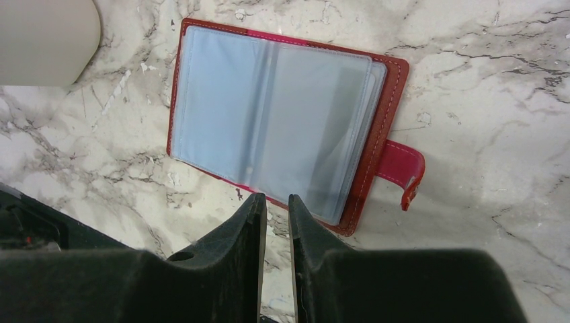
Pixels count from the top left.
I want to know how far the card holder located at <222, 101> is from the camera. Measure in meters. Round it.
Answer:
In this image, the depth of the card holder located at <222, 101> is roughly 0.19 m.
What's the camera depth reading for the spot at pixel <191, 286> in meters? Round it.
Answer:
The depth of the spot at pixel <191, 286> is 0.05 m.
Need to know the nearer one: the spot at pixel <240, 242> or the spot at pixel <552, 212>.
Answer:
Weighing the spot at pixel <240, 242> against the spot at pixel <552, 212> for camera distance, the nearer is the spot at pixel <240, 242>.
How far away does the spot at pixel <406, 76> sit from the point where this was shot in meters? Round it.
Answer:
The spot at pixel <406, 76> sits 0.15 m from the camera.
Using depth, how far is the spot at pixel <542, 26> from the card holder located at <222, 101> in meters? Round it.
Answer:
Between the spot at pixel <542, 26> and the card holder located at <222, 101>, the distance is 0.17 m.
